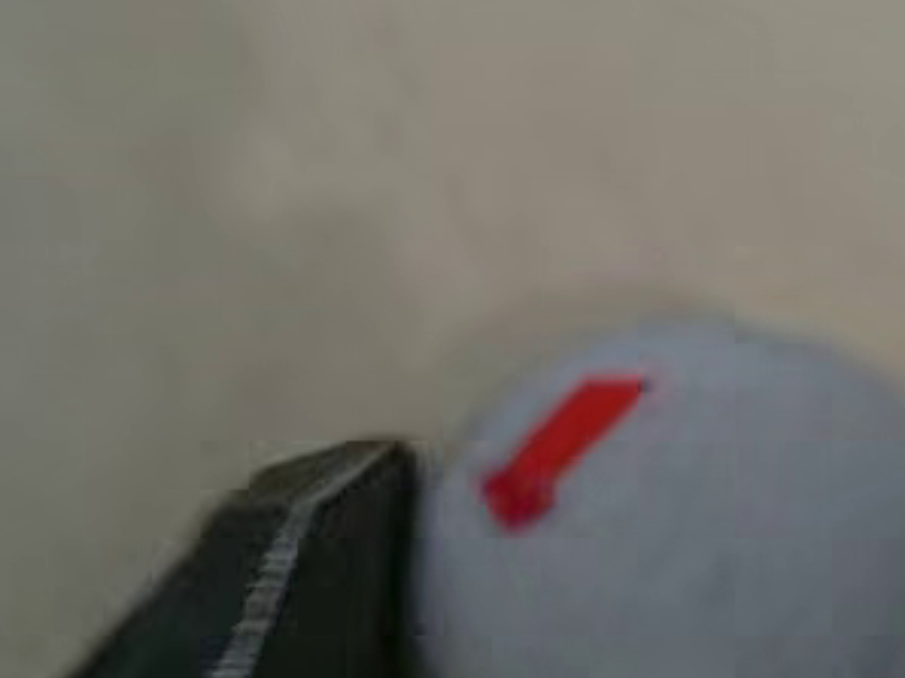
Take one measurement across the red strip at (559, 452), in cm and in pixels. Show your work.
Actual span ~ 1.6 cm
Edge pixels: (496, 516), (635, 377)
Span in the image = sqrt((635 - 496)**2 + (516 - 377)**2) = 197 px
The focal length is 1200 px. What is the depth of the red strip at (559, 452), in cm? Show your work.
Depth = focal length * actual span / span in the image = 1200 * 1.6 / 197 = 9.7 cm
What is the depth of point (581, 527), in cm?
9.0
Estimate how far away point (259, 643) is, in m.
0.067
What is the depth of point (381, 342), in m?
0.111
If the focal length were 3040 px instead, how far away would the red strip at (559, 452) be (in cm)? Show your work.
Depth = focal length * actual span / span in the image = 3040 * 1.6 / 197 = 24.7 cm
